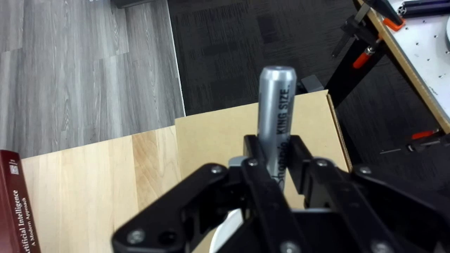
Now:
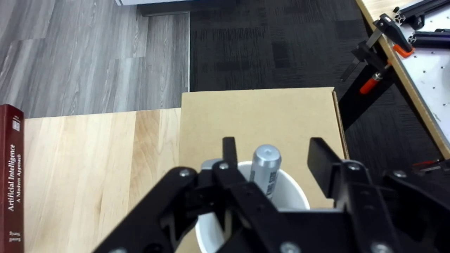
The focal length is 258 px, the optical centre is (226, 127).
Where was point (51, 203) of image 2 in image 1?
[66, 240]
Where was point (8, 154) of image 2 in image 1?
[13, 201]
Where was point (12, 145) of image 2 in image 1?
[14, 191]
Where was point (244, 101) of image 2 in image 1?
[239, 119]
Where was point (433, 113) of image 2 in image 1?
[429, 87]
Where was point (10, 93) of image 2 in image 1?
[1, 111]
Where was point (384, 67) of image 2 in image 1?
[376, 41]
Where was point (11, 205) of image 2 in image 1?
[27, 251]
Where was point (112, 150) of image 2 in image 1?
[115, 179]
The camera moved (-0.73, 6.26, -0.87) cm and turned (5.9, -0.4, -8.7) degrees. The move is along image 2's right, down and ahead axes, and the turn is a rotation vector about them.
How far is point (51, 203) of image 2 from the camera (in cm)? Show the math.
Same point in image 1: (66, 240)
Lens distortion: small
Without the rotation = (66, 240) rotated by (-5.9, 0.4, 8.7) degrees = (43, 245)
Parallax in y = 245 - 203 = 42 px
Pixels from centre = 245 - 127 = 118 px
Depth = (focal length * move down - pixels from centre * move ahead) / parallax = (258 * 6.26 - 118 * (-0.87)) / 42 = (1615.08 - (-102.66)) / 42 = 1717.74 / 42 = 40.9 cm
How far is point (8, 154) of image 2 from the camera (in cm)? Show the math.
Same point in image 1: (13, 201)
Lens distortion: small
Without the rotation = (13, 201) rotated by (-5.9, 0.4, 8.7) degrees = (-1, 196)
Parallax in y = 196 - 154 = 42 px
Pixels from centre = 196 - 127 = 69 px
Depth = (focal length * move down - pixels from centre * move ahead) / parallax = (258 * 6.26 - 69 * (-0.87)) / 42 = (1615.08 - (-60.03)) / 42 = 1675.11 / 42 = 39.9 cm
